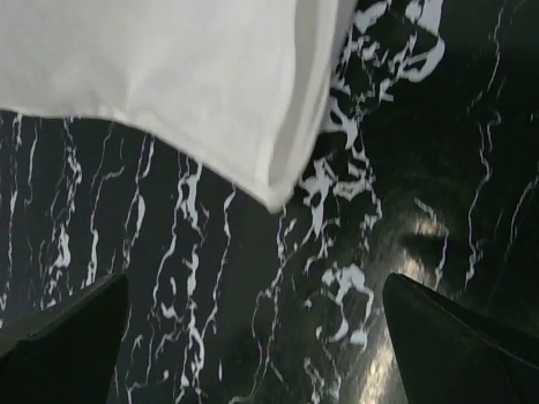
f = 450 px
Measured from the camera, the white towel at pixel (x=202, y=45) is 27.3cm away.
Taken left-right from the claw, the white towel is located 3.2cm left.
